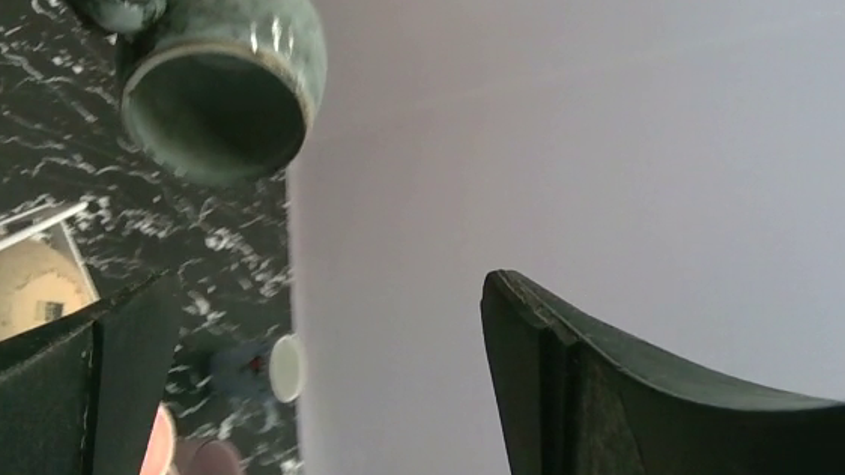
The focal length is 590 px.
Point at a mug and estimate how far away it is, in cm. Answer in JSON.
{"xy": [221, 78], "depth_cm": 28.4}
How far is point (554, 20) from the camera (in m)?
0.839
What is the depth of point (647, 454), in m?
0.071
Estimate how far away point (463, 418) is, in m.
0.767
